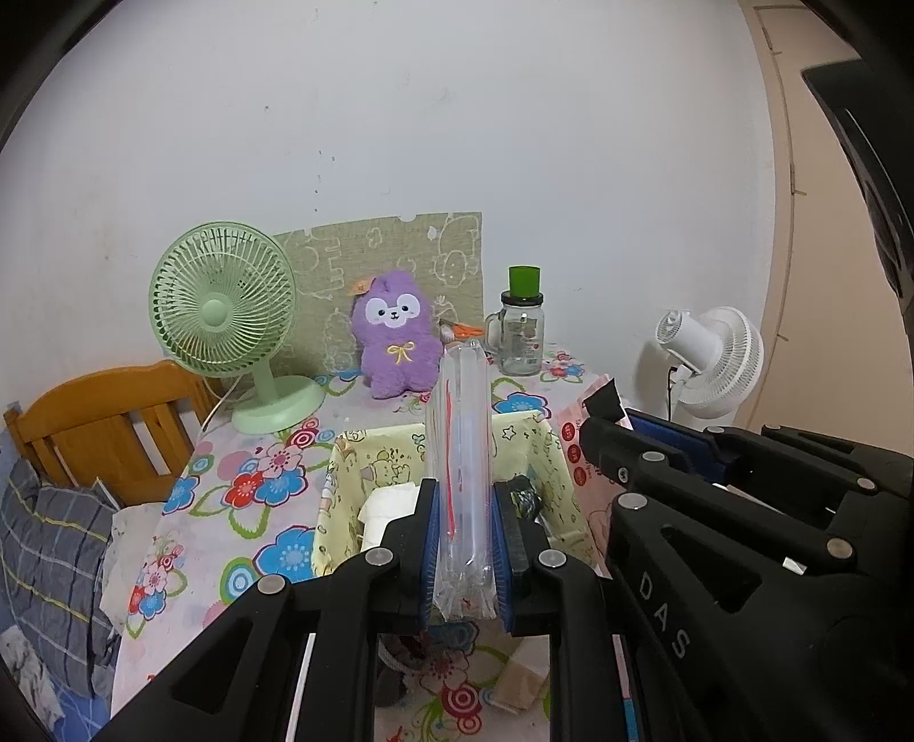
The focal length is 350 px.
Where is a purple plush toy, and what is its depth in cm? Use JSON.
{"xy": [392, 318], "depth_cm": 54.5}
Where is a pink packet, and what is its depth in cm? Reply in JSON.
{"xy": [594, 493], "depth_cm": 14.7}
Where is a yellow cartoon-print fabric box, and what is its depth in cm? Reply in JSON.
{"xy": [366, 459], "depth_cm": 31.9}
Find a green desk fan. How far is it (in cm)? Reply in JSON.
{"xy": [223, 287], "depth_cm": 33.6}
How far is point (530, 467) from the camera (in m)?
0.339
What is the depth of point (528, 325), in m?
0.565
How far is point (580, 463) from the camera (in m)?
0.156
